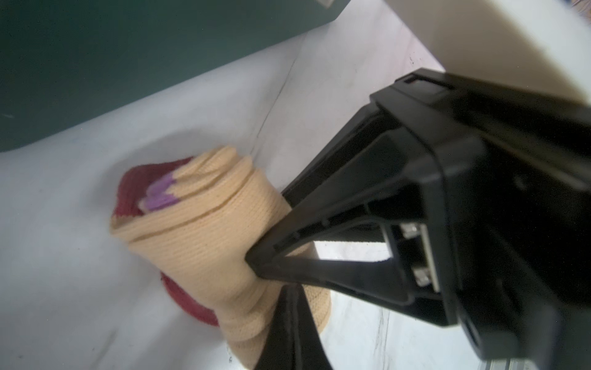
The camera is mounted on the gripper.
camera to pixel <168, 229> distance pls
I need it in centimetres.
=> Depth: 7.3 cm.
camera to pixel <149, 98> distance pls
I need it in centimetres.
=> Depth: 12.0 cm.
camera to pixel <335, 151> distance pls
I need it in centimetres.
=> Depth: 9.0 cm.
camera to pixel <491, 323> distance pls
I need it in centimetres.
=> Depth: 5.8 cm.
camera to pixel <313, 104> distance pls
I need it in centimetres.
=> Depth: 17.9 cm.
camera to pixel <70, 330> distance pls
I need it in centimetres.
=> Depth: 8.8 cm.
